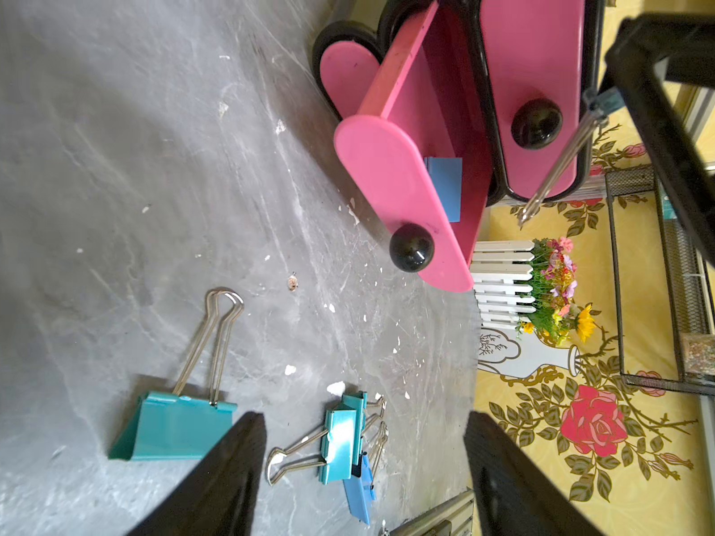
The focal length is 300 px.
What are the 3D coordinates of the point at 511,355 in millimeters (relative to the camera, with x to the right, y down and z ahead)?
(386, 205, 753)

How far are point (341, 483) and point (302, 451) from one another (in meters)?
0.072

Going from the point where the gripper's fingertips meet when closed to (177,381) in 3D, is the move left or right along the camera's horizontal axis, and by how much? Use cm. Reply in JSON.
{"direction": "left", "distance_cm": 9.4}

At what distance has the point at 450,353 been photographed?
1.778ft

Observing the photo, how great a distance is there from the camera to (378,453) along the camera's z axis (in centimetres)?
32.2

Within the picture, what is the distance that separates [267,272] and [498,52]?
0.645ft

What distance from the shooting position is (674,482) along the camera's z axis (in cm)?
54.7

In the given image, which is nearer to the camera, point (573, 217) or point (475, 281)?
point (475, 281)

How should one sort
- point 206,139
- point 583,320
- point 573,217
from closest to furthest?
point 206,139, point 583,320, point 573,217

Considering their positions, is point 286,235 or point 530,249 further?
point 530,249

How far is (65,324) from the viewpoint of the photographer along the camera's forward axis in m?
0.120

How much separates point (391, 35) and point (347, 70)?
0.129 feet

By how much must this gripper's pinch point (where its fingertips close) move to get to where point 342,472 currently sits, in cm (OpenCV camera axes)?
(-1.3, 11.0, 15.4)

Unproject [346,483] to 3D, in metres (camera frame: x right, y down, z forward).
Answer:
(-0.010, 0.183, 0.276)

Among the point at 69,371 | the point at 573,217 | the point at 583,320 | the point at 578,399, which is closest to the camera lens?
the point at 69,371

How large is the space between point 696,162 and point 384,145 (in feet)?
0.375

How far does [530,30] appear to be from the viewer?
0.167 m

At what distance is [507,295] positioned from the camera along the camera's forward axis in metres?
0.651

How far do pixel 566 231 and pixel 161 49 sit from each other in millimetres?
926

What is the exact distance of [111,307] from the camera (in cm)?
13.3

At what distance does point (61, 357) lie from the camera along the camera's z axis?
4.72 inches

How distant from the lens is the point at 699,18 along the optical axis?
0.094m

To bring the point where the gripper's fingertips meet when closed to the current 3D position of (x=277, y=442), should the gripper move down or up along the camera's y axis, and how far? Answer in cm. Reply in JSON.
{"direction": "down", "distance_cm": 6.5}

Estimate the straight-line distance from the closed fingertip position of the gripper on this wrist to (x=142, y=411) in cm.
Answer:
10.4

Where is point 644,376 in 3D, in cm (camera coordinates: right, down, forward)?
(58.4, 20.6, 60.8)

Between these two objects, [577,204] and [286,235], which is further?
[577,204]

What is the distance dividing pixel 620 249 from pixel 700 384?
30.8 cm
